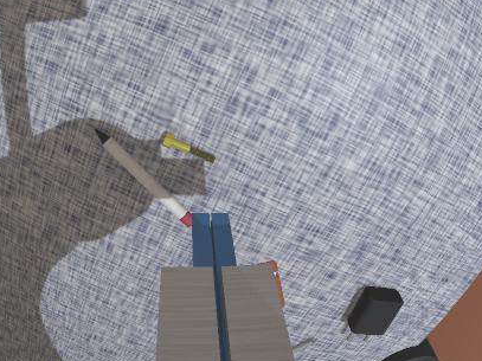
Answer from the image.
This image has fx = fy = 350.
**Determine the left-right offset of the bolt from the fingertips.**
Left by 0.4 inches

**how should the end effector move to reach the plug, relative to itself**
Right by 5.8 inches; down by 5.6 inches; forward by 1.3 inches

**Determine the axial distance between the fingertips and the pen.**
3.7 inches

**Estimate how far the pen sits to the left or right of the gripper tips.**
Left by 1.6 inches

**How far forward until the jaws are level with the bolt?**
3.8 inches

